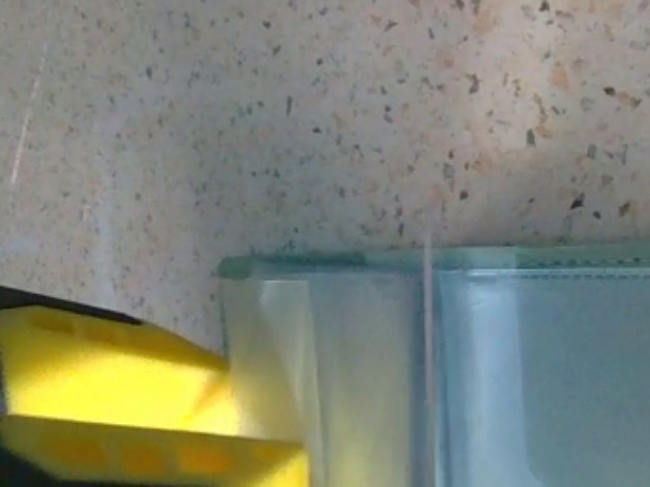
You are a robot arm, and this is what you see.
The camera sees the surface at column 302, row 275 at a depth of one hundred eighty-four millimetres.
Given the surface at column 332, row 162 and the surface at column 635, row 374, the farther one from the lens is the surface at column 332, row 162.
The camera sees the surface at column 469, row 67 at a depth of one hundred forty-three millimetres.
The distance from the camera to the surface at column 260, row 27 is one hundred ninety-six millimetres.
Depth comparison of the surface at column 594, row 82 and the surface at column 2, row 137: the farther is the surface at column 2, row 137.
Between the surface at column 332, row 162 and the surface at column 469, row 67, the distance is forty-five millimetres.
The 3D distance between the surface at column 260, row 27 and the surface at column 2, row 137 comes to two hundred millimetres.
